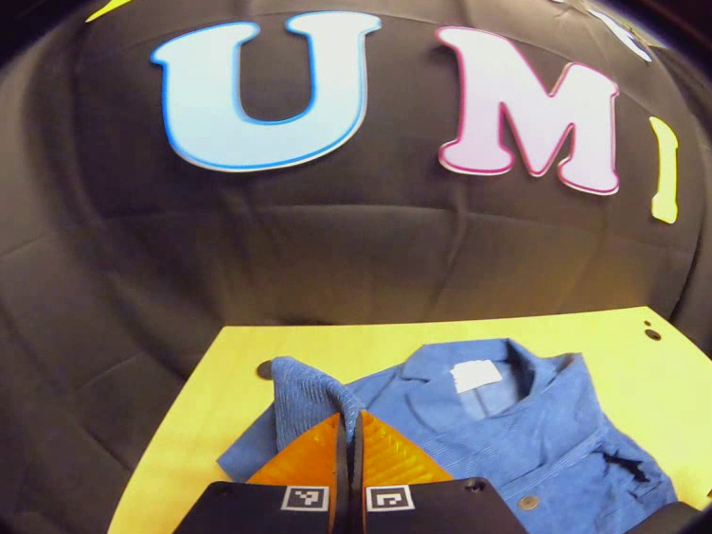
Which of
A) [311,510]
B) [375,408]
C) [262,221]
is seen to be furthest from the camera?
[262,221]

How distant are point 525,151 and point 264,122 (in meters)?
0.377

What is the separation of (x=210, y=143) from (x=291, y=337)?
1.343 ft

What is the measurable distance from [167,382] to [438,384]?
26.59 inches

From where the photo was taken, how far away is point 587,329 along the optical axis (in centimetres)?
49.9

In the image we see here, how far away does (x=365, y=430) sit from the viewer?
11.4 centimetres

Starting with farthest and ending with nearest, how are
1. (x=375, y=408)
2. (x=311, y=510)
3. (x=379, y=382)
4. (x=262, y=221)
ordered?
(x=262, y=221), (x=379, y=382), (x=375, y=408), (x=311, y=510)

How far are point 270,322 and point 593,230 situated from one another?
25.80 inches

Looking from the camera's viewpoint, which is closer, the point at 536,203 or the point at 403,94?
the point at 403,94

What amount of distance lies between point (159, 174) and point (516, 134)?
0.547 meters

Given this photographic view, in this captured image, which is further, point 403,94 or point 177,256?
point 177,256

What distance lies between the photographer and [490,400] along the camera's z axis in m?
0.341

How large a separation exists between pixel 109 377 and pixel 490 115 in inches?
36.77

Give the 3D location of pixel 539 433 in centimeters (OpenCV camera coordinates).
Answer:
(22.9, 22.0, 26.6)

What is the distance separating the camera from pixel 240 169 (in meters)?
0.402

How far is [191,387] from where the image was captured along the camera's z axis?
0.406 meters

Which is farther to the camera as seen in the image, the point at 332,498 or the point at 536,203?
the point at 536,203

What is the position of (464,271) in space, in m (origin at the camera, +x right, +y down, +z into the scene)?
(0.189, 0.005, 0.506)

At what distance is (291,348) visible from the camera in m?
0.509

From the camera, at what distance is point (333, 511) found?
55 mm

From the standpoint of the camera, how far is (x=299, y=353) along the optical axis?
49.7 centimetres

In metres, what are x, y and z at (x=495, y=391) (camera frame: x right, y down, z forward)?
(0.199, 0.192, 0.359)

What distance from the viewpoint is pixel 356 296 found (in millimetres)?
539
